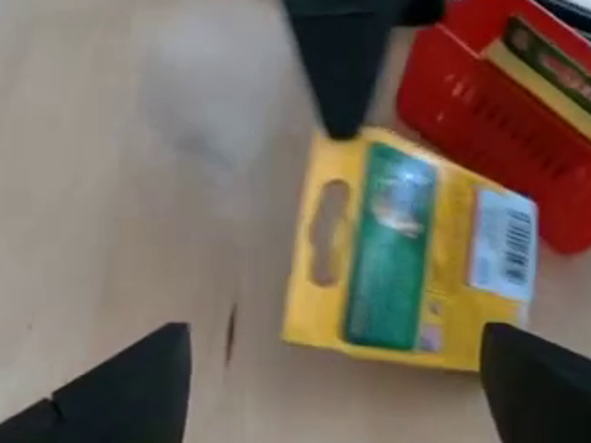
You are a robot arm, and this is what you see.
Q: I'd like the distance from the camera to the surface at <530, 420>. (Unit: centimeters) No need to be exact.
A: Approx. 9 cm.
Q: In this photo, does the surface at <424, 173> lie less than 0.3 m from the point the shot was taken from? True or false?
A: True.
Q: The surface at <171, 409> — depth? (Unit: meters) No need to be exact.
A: Approx. 0.09 m.
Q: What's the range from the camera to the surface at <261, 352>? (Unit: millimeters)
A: Approx. 198 mm.
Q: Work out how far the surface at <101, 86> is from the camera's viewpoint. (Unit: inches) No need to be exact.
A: Approx. 10 in.
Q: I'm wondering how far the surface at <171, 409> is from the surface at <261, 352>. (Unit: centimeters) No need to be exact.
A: Approx. 11 cm.
